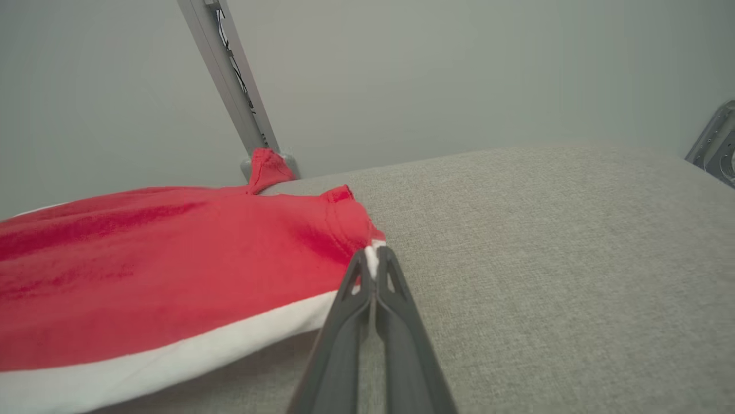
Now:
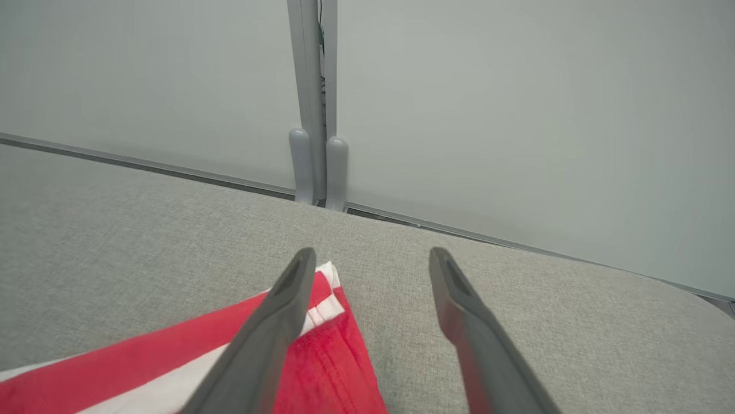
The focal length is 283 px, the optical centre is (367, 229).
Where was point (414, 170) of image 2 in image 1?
[357, 159]
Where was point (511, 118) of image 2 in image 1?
[411, 83]
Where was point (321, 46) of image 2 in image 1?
[241, 82]
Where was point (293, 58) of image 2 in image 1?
[222, 102]
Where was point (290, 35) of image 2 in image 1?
[214, 84]
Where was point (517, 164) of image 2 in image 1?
[434, 120]
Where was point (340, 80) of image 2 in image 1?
[267, 105]
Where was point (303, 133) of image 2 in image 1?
[253, 163]
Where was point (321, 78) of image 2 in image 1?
[251, 110]
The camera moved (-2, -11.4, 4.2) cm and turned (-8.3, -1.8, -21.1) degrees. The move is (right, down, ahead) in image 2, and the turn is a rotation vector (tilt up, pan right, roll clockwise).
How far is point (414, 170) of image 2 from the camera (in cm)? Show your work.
Same point in image 1: (357, 159)
Lens distortion: small
With the camera's turn undone = (357, 159) rotated by (8.3, 1.8, 21.1) degrees = (400, 117)
Parallax in y = 117 - 170 = -53 px
Pixels from centre = 117 - 229 = -112 px
Depth = (focal length · move down - pixels from centre · move ahead) / parallax = (283 · (-11.4) - (-112) · 4.2) / (-53) = (-3226.2 - (-470.4)) / (-53) = -2755.8 / (-53) = 52.0 cm
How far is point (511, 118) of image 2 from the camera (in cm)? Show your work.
Same point in image 1: (411, 83)
Lens distortion: small
With the camera's turn undone = (411, 83) rotated by (8.3, 1.8, 21.1) degrees = (487, 57)
Parallax in y = 57 - 118 = -61 px
Pixels from centre = 57 - 229 = -172 px
Depth = (focal length · move down - pixels from centre · move ahead) / parallax = (283 · (-11.4) - (-172) · 4.2) / (-61) = (-3226.2 - (-722.4)) / (-61) = -2503.8 / (-61) = 41.0 cm
